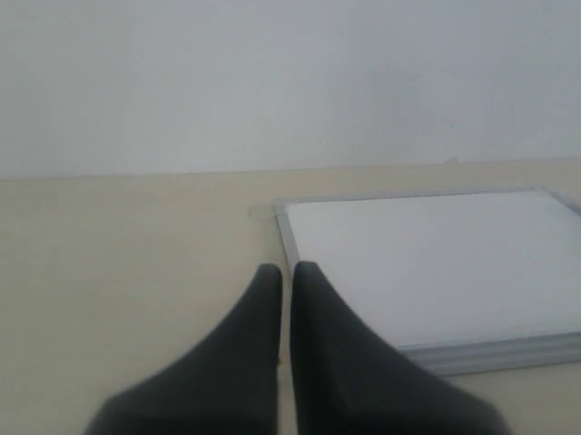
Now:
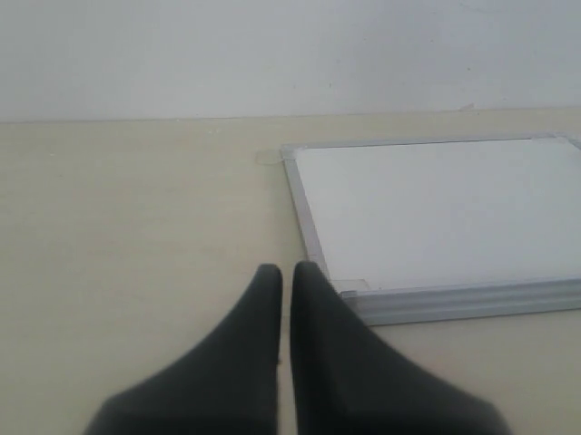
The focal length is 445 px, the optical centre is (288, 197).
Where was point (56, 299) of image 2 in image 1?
[51, 364]
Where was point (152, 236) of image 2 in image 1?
[146, 295]
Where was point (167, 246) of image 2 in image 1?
[161, 305]
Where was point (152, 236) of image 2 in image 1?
[147, 296]
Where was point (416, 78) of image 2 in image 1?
[401, 134]
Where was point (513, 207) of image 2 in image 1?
[498, 262]
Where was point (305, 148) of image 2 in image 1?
[297, 202]
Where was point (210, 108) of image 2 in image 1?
[204, 163]
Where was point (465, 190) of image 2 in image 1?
[451, 245]
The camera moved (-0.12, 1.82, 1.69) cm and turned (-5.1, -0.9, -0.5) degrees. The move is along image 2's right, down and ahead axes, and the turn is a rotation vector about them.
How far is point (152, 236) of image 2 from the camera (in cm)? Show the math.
Match in image 1: (146, 295)
Lens distortion: small
Corrected for the turn = (146, 295) rotated by (5.1, 0.9, 0.5) degrees = (155, 253)
Disparity in y = 253 - 236 = 17 px
Pixels from centre = 253 - 197 = 56 px
Depth = (focal length * move down - pixels from centre * move ahead) / disparity = (445 * 1.82 - 56 * 1.69) / 17 = (809.9 - 94.64) / 17 = 715.26 / 17 = 42.1 cm
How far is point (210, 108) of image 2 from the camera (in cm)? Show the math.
Match in image 1: (204, 163)
Lens distortion: small
Corrected for the turn = (204, 163) rotated by (5.1, 0.9, 0.5) degrees = (211, 122)
Disparity in y = 122 - 108 = 14 px
Pixels from centre = 122 - 197 = -75 px
Depth = (focal length * move down - pixels from centre * move ahead) / disparity = (445 * 1.82 - (-75) * 1.69) / 14 = (809.9 - (-126.75)) / 14 = 936.65 / 14 = 66.9 cm
